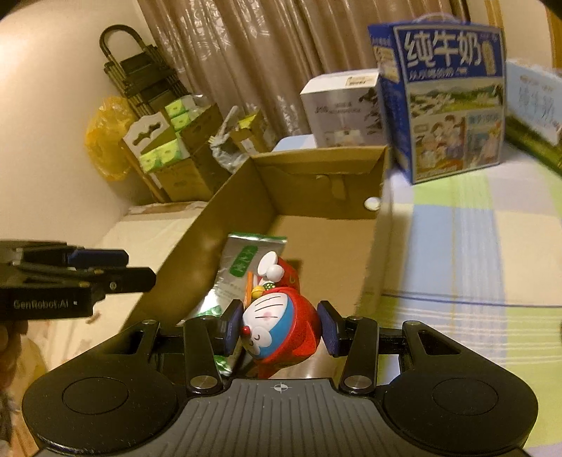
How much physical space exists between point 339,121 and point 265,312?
38.8cm

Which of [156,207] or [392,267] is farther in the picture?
[156,207]

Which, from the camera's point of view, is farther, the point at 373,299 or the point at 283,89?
the point at 283,89

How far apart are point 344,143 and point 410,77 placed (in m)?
0.176

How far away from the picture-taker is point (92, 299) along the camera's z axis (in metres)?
0.114

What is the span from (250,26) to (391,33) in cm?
130.6

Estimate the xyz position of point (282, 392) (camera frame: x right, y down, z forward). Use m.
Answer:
(0.000, 0.035, 0.054)

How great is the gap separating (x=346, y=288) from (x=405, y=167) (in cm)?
24.7

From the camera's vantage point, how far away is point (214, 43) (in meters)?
1.229

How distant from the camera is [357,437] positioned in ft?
0.129

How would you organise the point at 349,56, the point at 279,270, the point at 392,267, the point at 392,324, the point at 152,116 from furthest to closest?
the point at 152,116, the point at 349,56, the point at 392,267, the point at 392,324, the point at 279,270

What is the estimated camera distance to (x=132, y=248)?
3.750ft

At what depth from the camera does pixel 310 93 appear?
1.258ft

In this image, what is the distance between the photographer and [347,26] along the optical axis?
95.5cm

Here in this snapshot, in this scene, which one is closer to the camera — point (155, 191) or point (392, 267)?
point (392, 267)

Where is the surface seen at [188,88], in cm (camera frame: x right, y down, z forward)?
(-66.2, -111.1, 157.3)

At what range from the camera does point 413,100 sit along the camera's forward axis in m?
0.305

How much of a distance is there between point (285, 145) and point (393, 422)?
686 mm

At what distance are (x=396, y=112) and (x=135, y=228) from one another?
1337mm

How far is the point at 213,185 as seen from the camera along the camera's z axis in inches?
46.35

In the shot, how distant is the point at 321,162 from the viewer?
0.344 meters

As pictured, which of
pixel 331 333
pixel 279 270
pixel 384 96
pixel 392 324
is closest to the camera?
pixel 331 333

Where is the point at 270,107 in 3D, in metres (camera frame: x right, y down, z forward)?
(-0.065, -0.864, 1.517)
